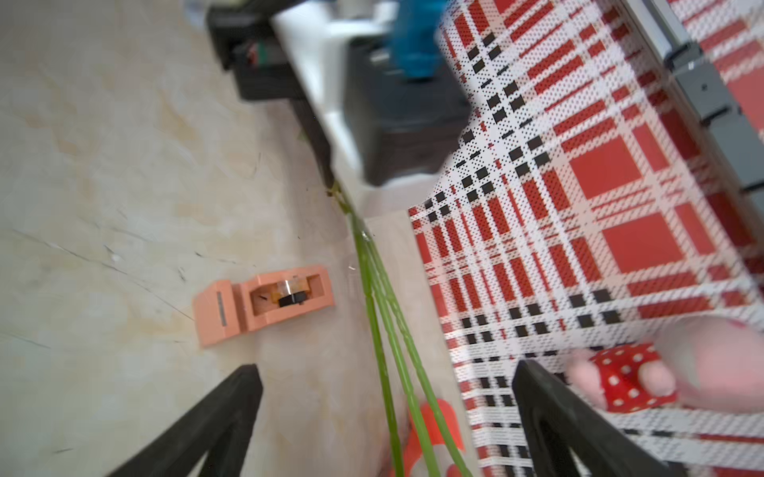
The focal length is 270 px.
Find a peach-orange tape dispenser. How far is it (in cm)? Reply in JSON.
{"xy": [234, 309], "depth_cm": 21.6}
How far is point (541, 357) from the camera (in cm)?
47.1
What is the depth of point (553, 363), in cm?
45.8
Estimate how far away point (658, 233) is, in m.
0.37
